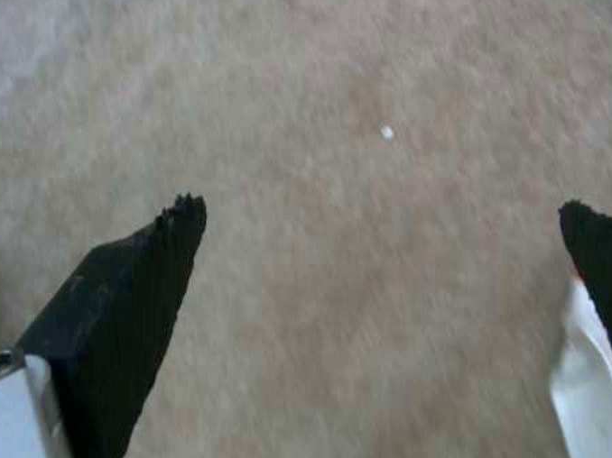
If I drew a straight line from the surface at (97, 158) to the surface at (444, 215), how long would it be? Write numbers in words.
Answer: eleven inches
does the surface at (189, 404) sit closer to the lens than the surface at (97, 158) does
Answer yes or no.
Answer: yes
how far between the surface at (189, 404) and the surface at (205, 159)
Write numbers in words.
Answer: five inches
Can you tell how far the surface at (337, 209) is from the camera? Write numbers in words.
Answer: twelve inches
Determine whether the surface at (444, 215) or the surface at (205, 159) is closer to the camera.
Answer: the surface at (444, 215)
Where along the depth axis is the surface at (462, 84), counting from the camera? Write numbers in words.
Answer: twelve inches
